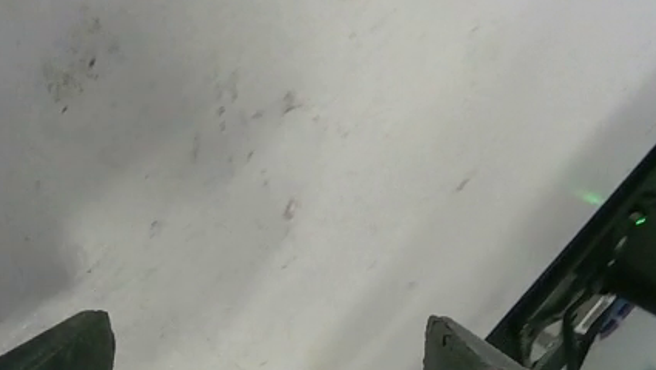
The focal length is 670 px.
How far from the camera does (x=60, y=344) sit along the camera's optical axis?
0.114 m

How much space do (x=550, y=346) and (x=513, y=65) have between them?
0.684ft

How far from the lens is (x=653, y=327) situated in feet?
1.999

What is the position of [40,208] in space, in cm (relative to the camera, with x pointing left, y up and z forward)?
(6.2, -0.5, 14.1)

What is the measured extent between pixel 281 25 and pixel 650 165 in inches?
12.00

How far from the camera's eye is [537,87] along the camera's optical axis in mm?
271

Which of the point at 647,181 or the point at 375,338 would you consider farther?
the point at 647,181

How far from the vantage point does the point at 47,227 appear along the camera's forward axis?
0.144 meters

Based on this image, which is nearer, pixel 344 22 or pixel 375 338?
pixel 344 22

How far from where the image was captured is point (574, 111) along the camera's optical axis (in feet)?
0.998

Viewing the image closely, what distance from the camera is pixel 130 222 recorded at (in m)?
0.160

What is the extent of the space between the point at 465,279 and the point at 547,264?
8.1 cm

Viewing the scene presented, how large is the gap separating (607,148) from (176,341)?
0.252 metres

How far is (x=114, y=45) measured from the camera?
14.0 cm

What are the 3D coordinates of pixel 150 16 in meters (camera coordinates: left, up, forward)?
(0.038, 0.035, 0.143)

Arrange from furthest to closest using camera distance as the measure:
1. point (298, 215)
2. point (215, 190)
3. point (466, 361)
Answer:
1. point (298, 215)
2. point (215, 190)
3. point (466, 361)

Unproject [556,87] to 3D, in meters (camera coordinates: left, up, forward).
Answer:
(-0.092, 0.039, 0.282)

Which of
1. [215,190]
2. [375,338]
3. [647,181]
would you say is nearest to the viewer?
[215,190]

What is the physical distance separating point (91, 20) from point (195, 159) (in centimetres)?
4.4

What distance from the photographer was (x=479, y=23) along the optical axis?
0.746 feet

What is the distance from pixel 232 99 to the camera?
167mm

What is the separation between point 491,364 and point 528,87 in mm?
179

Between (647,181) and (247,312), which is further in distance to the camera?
(647,181)
